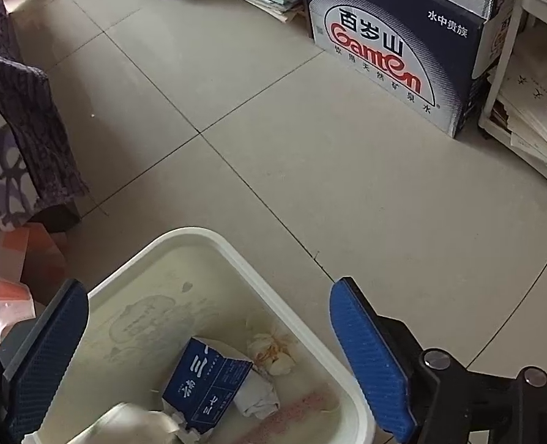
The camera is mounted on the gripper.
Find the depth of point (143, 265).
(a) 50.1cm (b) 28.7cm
(b)
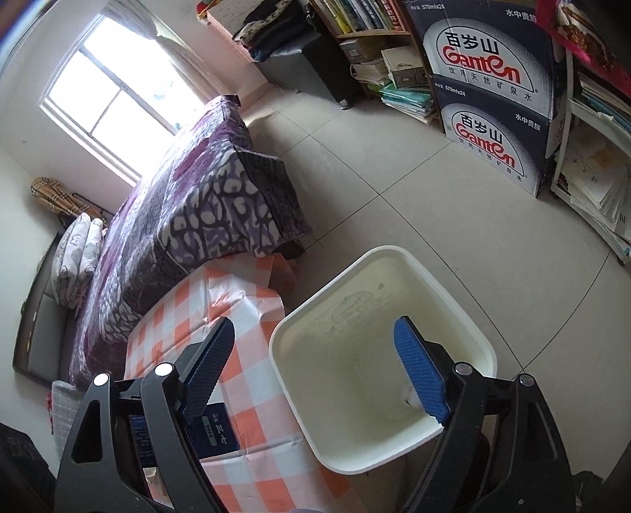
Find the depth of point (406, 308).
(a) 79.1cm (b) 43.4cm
(b)
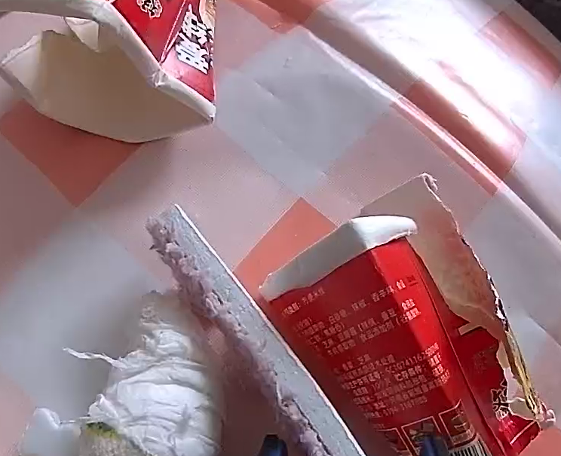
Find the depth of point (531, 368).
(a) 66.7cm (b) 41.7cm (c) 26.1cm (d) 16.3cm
(d)
